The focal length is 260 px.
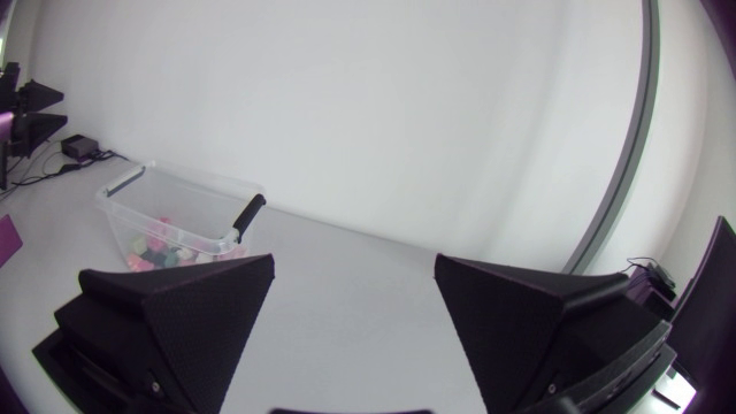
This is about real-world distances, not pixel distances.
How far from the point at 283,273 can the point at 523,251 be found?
0.74 m

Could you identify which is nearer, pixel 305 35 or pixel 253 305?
pixel 253 305

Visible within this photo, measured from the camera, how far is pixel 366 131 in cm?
63.0

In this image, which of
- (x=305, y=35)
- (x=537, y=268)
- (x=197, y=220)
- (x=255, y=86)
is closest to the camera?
(x=197, y=220)

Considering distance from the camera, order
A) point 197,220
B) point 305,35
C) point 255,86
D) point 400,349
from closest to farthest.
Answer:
point 400,349, point 197,220, point 305,35, point 255,86

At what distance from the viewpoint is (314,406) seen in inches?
10.81

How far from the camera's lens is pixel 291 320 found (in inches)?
16.13

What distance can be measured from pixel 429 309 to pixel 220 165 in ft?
2.22

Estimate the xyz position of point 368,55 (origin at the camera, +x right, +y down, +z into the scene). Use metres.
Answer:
(0.026, -0.324, 0.554)

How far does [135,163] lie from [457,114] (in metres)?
1.07

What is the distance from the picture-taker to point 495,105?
0.57m

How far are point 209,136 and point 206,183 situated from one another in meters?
0.30

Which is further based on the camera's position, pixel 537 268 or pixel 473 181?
pixel 537 268

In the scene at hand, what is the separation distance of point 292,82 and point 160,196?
0.41 meters

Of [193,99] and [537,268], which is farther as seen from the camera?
[537,268]

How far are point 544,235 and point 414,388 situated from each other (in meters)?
0.67

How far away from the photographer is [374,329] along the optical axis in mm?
436

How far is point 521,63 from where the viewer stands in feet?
1.70

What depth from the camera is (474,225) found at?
710mm

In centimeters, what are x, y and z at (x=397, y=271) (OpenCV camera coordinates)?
(9.6, 18.9, 60.9)

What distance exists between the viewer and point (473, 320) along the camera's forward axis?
0.230 ft

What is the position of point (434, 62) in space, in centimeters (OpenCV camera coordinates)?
(18.1, -31.1, 54.7)

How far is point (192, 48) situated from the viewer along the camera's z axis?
0.55m
